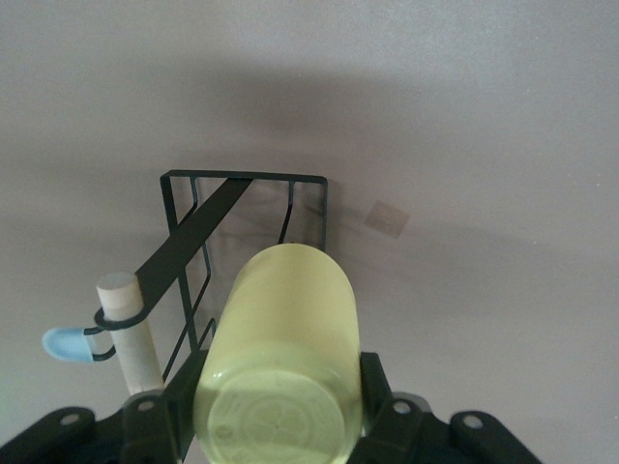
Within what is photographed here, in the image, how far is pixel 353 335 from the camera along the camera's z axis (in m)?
0.148

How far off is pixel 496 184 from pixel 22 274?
44.5cm

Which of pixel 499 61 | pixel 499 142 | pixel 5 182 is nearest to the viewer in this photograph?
pixel 499 61

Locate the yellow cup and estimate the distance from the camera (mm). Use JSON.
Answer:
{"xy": [280, 330], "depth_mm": 126}

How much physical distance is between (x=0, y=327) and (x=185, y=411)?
1.362 feet

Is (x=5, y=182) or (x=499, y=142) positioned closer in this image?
(x=499, y=142)

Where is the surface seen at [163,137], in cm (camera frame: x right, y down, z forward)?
(-11.6, -7.5, 29.1)

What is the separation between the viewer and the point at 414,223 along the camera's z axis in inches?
11.67

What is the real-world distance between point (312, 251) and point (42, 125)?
26.3cm

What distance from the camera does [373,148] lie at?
0.901ft

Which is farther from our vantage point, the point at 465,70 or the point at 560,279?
the point at 560,279

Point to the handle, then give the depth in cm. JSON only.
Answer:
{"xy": [131, 333], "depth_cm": 14.0}

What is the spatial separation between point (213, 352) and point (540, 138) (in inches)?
10.01

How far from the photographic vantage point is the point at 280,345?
0.119 m

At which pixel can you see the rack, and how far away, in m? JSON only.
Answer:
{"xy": [206, 220], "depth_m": 0.218}

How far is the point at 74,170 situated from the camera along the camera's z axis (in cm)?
31.4

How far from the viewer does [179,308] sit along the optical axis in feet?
1.203

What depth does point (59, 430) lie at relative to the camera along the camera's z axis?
0.100 meters

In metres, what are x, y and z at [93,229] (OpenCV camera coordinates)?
(-0.199, -0.004, 0.338)

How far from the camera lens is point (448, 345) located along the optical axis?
0.345 metres
